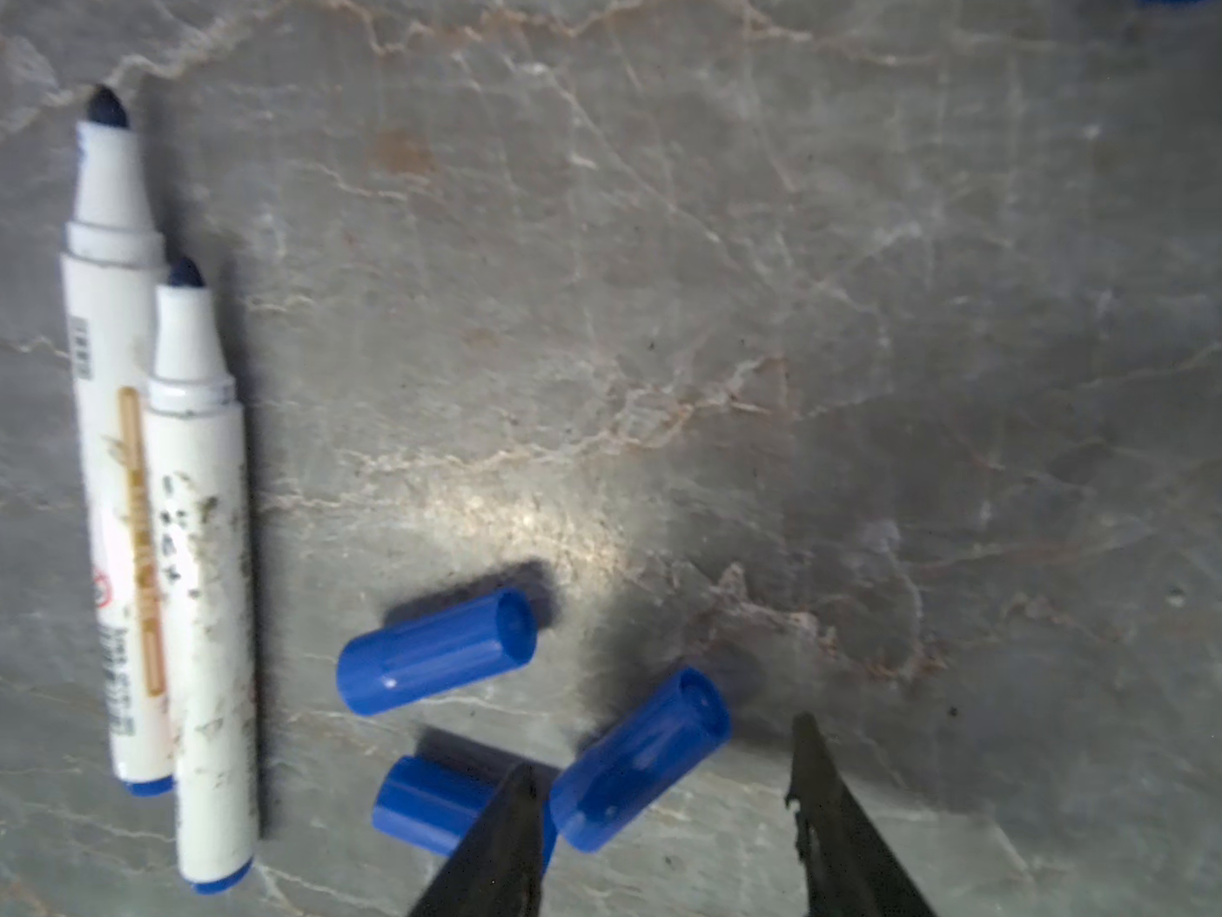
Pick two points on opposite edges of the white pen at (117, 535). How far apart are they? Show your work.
Actual size ≈ 12.1 cm
Opposite edges: (111, 91), (121, 779)
Size in the image = √((121 - 111)² + (779 - 91)²) = 688 px
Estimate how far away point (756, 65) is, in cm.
7.9
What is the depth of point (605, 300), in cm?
9.1
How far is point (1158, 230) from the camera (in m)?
0.076
